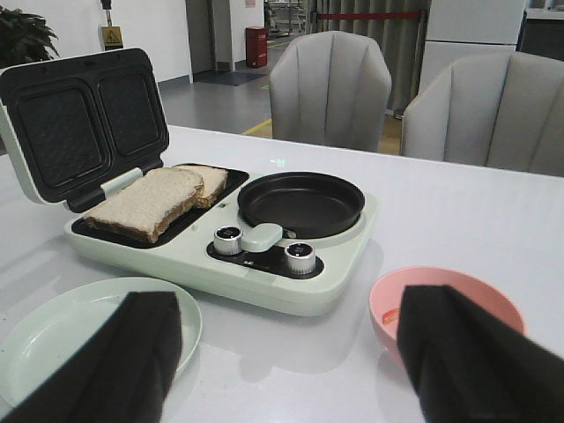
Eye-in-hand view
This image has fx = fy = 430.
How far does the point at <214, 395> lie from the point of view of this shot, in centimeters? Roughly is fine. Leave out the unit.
38
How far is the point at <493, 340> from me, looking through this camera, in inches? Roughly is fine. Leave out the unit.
3
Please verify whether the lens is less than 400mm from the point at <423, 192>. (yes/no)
no
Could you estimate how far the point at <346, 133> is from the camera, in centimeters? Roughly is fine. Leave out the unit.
185
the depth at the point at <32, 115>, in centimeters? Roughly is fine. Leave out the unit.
51
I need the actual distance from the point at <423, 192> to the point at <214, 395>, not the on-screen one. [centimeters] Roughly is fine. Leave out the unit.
52
